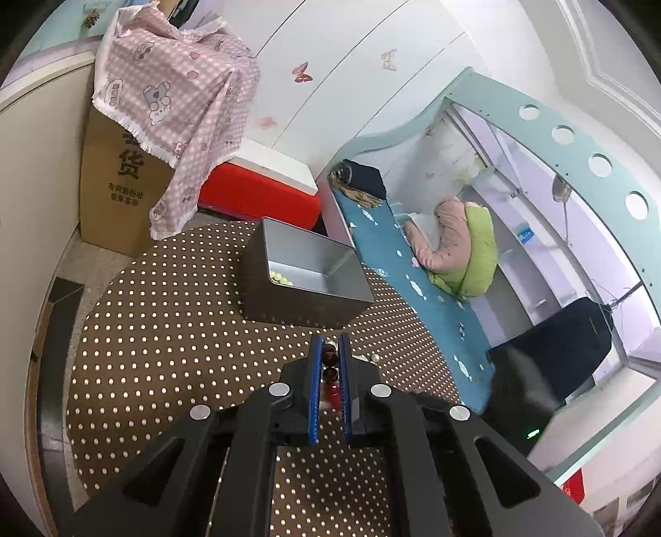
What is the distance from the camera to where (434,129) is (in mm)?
1484

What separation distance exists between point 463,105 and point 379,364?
1573 millimetres

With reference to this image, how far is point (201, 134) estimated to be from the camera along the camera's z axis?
54.0 cm

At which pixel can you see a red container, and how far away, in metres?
[260, 194], 1.253 metres

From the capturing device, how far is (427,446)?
50mm

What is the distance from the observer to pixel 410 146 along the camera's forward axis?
158.6 cm

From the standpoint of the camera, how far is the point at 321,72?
3.539 feet

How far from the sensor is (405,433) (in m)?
0.06

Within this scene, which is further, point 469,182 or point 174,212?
point 469,182

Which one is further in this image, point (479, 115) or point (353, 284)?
point (479, 115)

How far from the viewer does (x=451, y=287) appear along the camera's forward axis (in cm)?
156.9

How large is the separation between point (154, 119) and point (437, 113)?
1646 millimetres

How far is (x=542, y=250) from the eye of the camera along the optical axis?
1.38m

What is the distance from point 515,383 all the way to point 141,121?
0.89m

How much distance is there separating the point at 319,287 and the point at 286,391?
293 millimetres

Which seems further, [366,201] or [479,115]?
[366,201]

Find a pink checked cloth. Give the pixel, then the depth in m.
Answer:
(173,91), 0.440 m

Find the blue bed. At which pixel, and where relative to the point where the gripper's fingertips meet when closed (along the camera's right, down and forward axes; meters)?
[388, 248], offset (0.321, -0.195, 1.274)

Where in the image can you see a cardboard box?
(119, 182)

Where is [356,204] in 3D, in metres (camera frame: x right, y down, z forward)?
(0.152, -0.443, 1.511)

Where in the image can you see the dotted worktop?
[165,314]

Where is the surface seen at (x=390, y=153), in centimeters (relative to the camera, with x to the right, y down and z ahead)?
(41.0, -86.2, 160.5)
